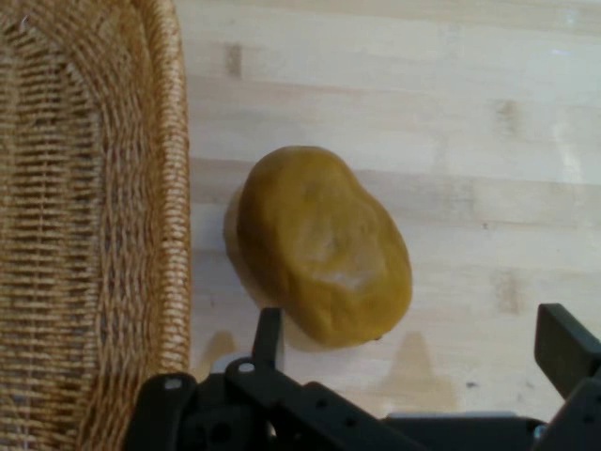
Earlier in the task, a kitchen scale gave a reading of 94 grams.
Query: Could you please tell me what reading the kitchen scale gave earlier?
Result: 94 grams
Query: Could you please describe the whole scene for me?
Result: A lumpy, yellow-brown object that looks like a potato rests on a pale wooden surface. A woven wicker basket is on the left, and black gripper parts reach in from the bottom and right edges.
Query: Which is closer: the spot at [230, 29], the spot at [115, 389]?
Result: spot at [115, 389]
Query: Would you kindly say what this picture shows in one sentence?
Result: The picture shows a yellow-brown, potato-like object on a light wooden surface beside a wicker basket, with a black gripper in the foreground.
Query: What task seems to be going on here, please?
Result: Possibly picking up the potato-like object
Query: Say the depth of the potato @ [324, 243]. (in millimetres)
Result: 224
